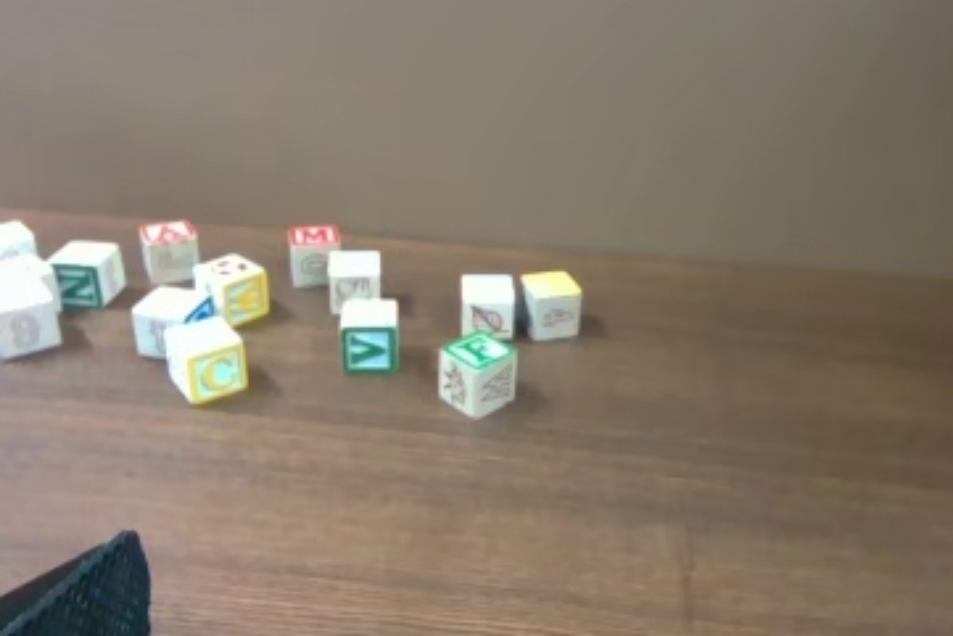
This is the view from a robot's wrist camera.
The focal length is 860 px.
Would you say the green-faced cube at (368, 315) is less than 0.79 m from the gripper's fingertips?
yes

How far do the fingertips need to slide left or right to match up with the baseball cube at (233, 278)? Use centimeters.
Estimate: 19.2 cm to the left.

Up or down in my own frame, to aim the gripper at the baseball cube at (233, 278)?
To aim directly at the baseball cube at (233, 278), the end effector must shift, in its own frame, down.

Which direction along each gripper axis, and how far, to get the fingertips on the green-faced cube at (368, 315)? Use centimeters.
You'd move 10.8 cm to the left, 14.4 cm down and 34.6 cm forward.

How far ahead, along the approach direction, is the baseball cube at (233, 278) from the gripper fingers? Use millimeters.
About 376 mm along the axis.

